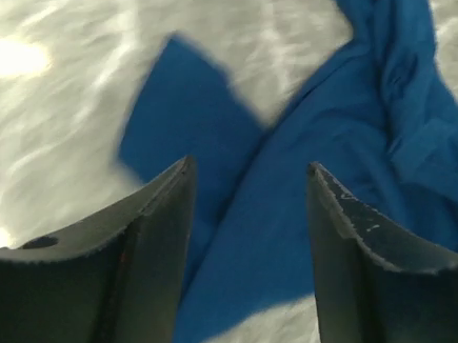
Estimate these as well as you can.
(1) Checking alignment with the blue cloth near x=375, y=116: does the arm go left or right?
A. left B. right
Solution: B.
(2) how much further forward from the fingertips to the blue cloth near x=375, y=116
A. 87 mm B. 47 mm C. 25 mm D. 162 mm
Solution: D.
